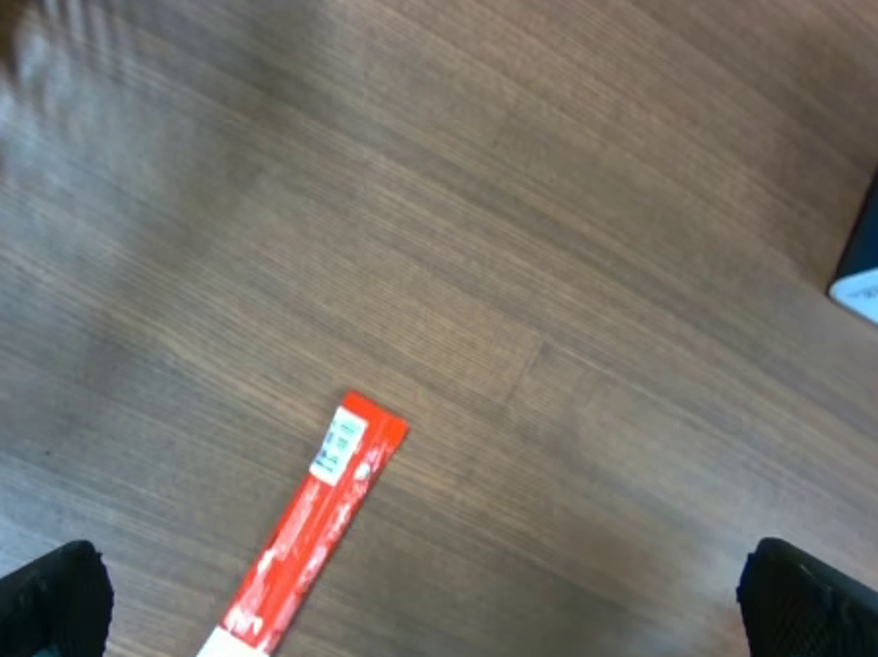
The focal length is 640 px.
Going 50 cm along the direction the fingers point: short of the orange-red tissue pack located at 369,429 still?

no

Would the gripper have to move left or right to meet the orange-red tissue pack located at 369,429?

left

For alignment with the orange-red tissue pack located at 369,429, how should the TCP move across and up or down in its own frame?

left 2.9 cm, down 10.1 cm

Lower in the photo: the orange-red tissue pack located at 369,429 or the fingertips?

the fingertips

